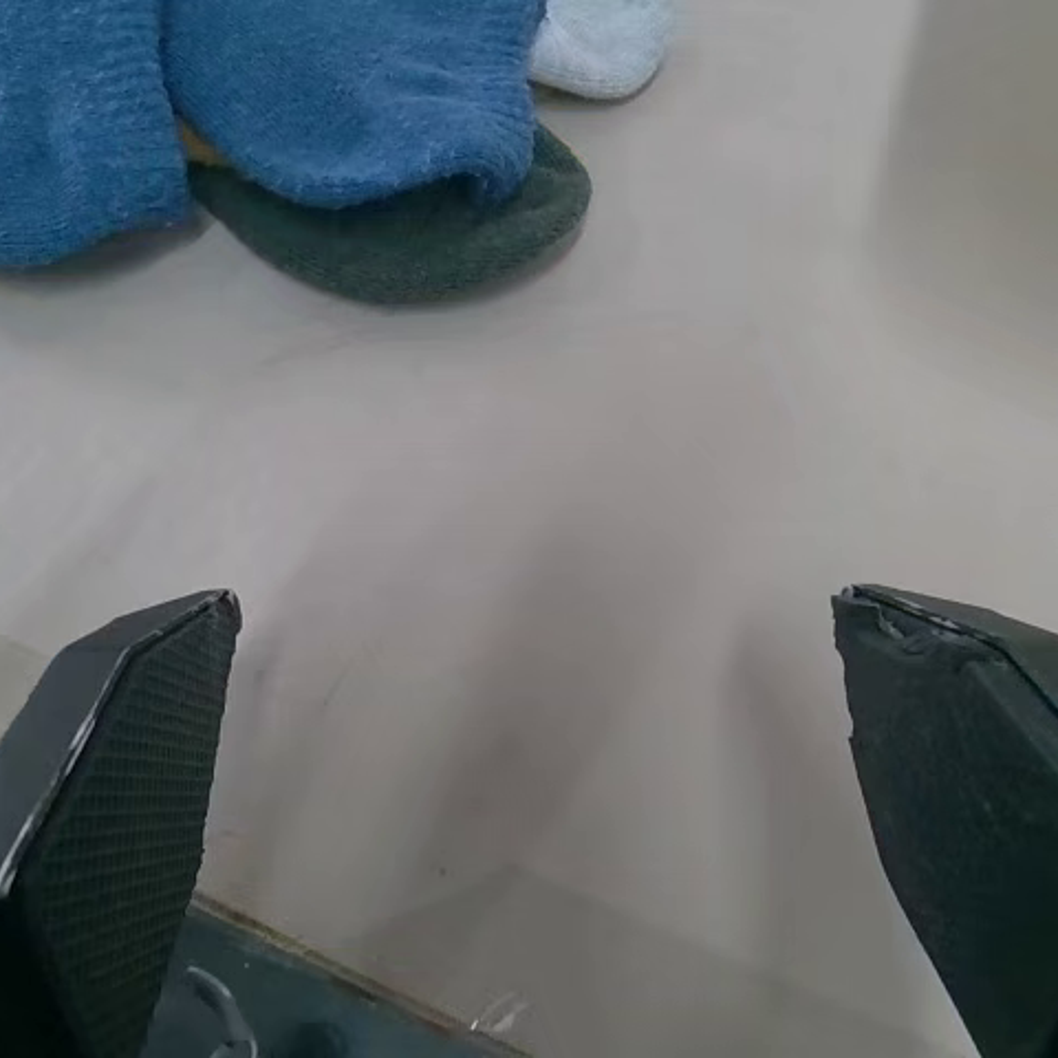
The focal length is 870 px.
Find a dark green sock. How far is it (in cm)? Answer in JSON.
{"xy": [422, 234], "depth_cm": 16.0}
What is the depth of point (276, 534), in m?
0.14
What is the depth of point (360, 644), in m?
0.13
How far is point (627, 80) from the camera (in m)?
0.20
